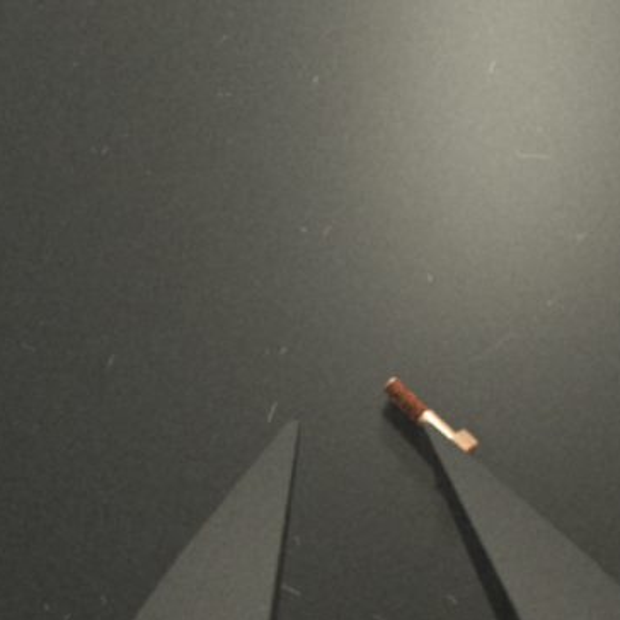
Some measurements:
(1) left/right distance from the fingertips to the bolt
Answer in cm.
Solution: Compared with the fingertips, the bolt sits off to the side by 3.7cm right.
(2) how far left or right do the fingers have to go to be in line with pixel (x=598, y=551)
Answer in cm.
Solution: For the fingers to line up with pixel (x=598, y=551), the hand should shift 10.0cm right.
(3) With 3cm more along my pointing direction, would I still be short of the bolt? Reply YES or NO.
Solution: YES
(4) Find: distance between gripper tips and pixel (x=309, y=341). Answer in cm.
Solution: The straight-line distance between the gripper tips and pixel (x=309, y=341) is 13.0cm.
